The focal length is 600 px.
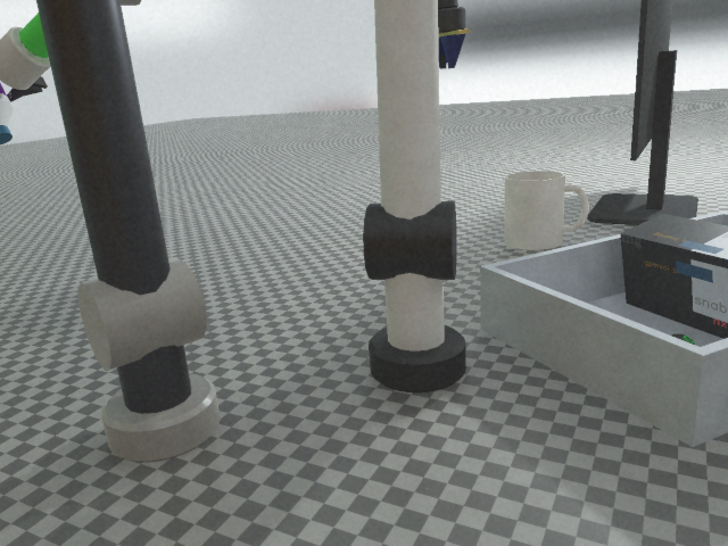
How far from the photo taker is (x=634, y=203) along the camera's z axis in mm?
1168

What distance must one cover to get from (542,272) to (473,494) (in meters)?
0.33

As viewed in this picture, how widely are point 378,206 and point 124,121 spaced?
8.92 inches

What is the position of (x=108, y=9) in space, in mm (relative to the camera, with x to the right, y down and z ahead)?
(-176, -181, 405)

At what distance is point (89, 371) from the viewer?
0.64m

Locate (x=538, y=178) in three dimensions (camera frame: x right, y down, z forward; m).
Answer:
(0.288, -0.157, 1.005)

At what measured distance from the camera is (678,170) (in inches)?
59.38

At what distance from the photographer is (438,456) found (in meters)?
0.46

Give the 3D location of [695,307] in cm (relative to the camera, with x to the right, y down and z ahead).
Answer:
(34.0, 3.6, 63.2)

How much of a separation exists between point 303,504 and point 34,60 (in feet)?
2.29

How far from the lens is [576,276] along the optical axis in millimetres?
711

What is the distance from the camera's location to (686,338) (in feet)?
1.86

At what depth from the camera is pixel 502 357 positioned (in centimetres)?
61.3

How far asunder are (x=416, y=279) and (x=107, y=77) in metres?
0.30

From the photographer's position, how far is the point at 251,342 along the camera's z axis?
686 millimetres

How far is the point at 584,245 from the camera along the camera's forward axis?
706mm
